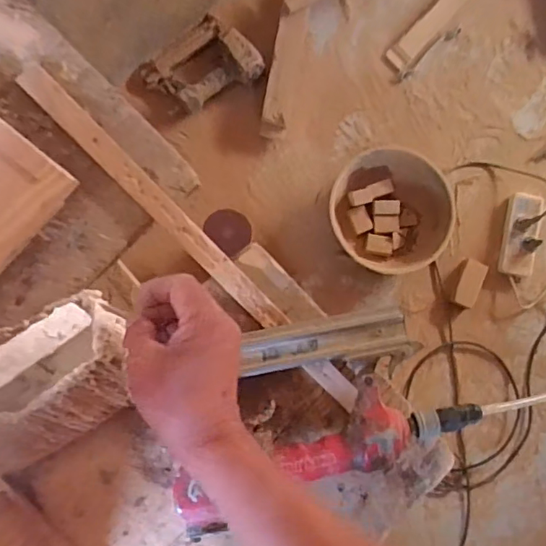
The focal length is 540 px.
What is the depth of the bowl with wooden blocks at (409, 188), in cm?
120.9
